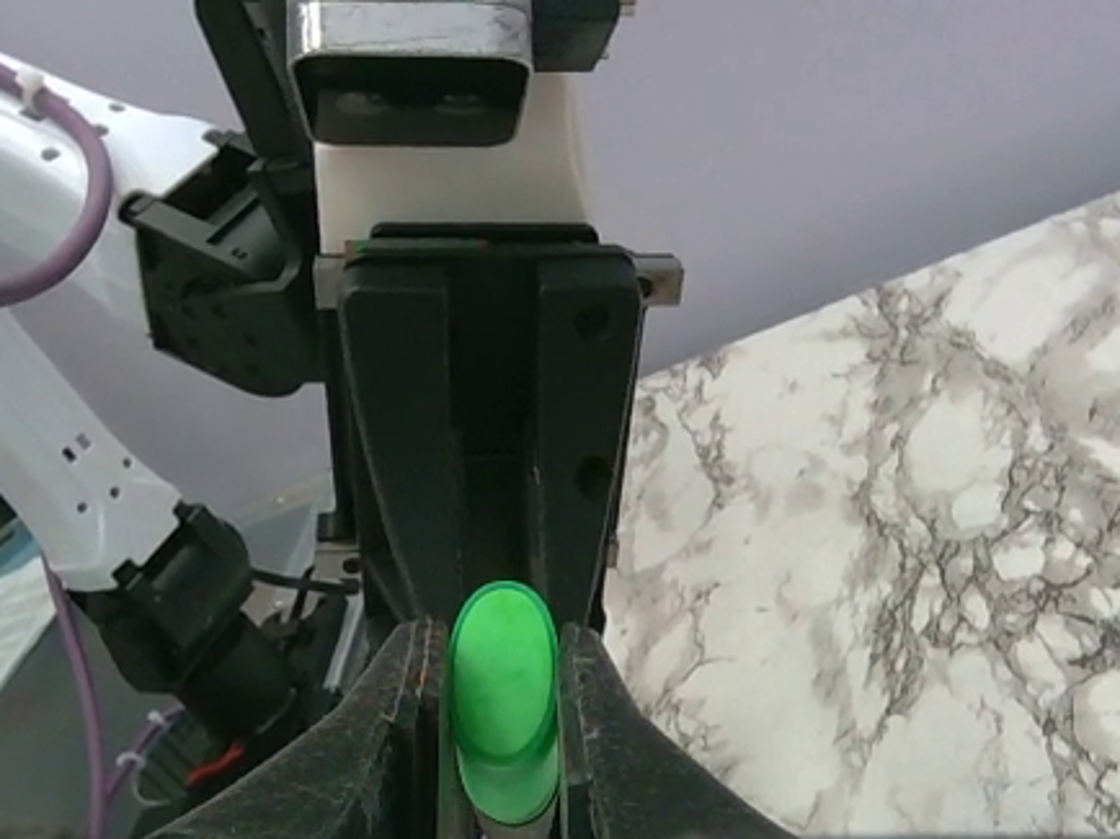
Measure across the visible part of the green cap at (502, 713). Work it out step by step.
Real size: about 3.2 cm
Edge pixels: (500, 584), (505, 824)
Size in the image = sqrt((505 - 500)^2 + (824 - 584)^2) = 240 px
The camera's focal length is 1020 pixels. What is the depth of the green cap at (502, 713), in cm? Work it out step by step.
Distance from the camera = focal length * real size / size in the image = 1020 * 3.2 / 240 = 13.6 cm
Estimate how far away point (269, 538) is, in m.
0.83
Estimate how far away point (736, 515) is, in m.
0.56
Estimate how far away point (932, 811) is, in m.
0.37
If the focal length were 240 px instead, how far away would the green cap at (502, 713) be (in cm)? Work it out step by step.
Distance from the camera = focal length * real size / size in the image = 240 * 3.2 / 240 = 3.2 cm
